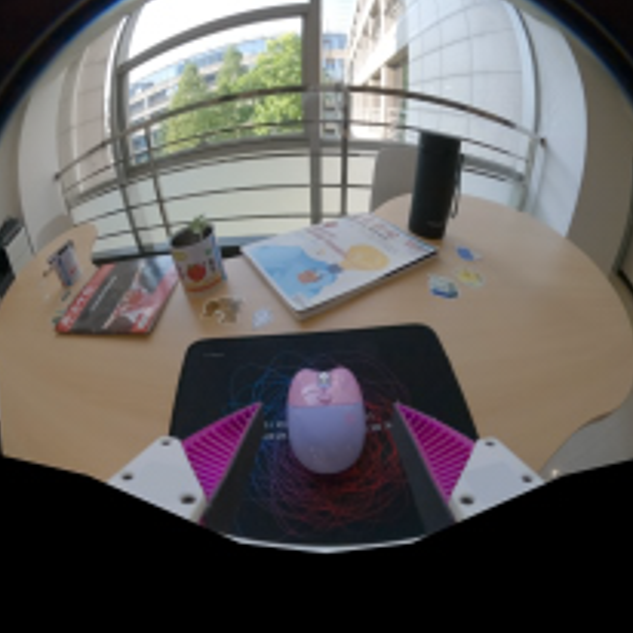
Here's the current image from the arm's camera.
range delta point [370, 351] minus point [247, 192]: -130.1 centimetres.
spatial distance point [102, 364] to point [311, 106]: 157.2 centimetres.
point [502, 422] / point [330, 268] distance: 31.0 centimetres.
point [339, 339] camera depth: 30.7 centimetres.
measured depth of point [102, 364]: 27.9 centimetres.
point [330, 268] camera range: 39.3 centimetres.
